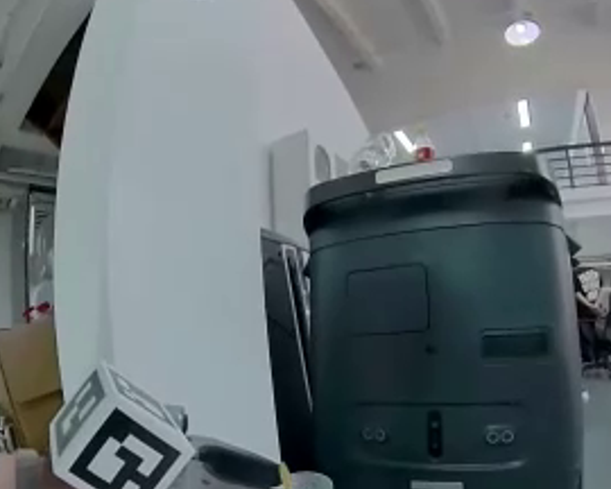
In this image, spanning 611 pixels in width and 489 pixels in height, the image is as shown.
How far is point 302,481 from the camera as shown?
0.334 m

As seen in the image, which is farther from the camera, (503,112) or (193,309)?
(503,112)

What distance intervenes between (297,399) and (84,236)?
0.746m

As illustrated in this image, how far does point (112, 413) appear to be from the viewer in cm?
17.9

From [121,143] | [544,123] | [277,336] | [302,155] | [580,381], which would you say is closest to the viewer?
[121,143]

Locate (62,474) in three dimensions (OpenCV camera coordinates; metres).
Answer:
(-0.153, 0.122, 0.158)

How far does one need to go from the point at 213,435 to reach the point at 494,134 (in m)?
5.966

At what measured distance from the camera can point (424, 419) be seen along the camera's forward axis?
51.1 centimetres

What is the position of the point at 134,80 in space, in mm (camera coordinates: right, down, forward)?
(-207, -206, 414)

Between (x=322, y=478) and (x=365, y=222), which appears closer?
(x=322, y=478)

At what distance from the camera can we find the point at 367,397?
0.572 m

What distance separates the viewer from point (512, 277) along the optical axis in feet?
1.667

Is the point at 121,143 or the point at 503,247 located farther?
the point at 503,247

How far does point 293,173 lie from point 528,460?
179.6 centimetres

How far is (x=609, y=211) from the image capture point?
11.848 feet

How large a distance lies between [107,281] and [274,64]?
2270mm

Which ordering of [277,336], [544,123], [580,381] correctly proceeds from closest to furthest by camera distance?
[580,381], [277,336], [544,123]

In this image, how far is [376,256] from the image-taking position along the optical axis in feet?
2.048

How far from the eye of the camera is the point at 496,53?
445.3cm

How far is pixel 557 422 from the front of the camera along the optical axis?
41.8 centimetres

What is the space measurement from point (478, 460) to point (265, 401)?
37.9 centimetres

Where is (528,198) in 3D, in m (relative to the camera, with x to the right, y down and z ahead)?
(0.376, -0.101, 0.532)

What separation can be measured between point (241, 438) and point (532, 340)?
48.6cm
